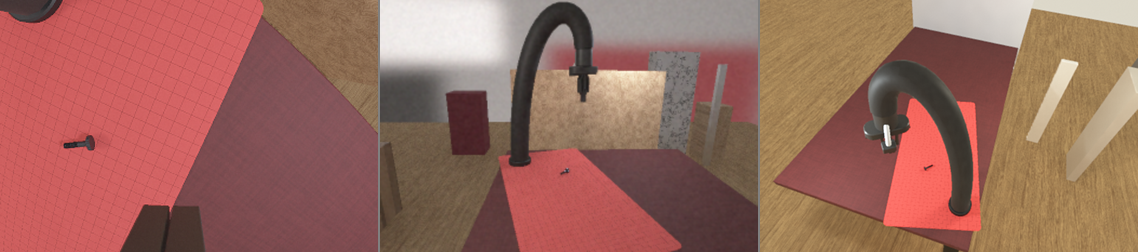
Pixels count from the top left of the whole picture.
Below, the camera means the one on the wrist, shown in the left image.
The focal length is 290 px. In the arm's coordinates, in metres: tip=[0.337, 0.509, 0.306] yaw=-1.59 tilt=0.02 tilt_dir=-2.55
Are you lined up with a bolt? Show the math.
Bolt: pixel (82, 144)
Going straight down, the gripper lands at: (189, 106)
Gap right in the image ≈ -0.133 m
Gap up in the image ≈ -0.047 m
Image right, in the arm's axes = (cos(yaw), sin(yaw)) = (cos(-1.59), sin(-1.59)) = (-0.019, -1.000)
Image up, in the arm's axes = (-sin(yaw), cos(yaw)) = (1.000, -0.019)
Move = gap right * image right + gap up * image up = -0.133 * (-0.019, -1.000) + (-0.047) * (1.000, -0.019) = (-0.044, 0.134) m
Goal = tip + move = (0.337, 0.509) + (-0.044, 0.134) = (0.293, 0.643) m
Distance to move = sqrt((-0.044)^2 + 0.134^2) = 0.141 m
Lined up (within 0.02 m)? 0.141 >= 0.02, so no
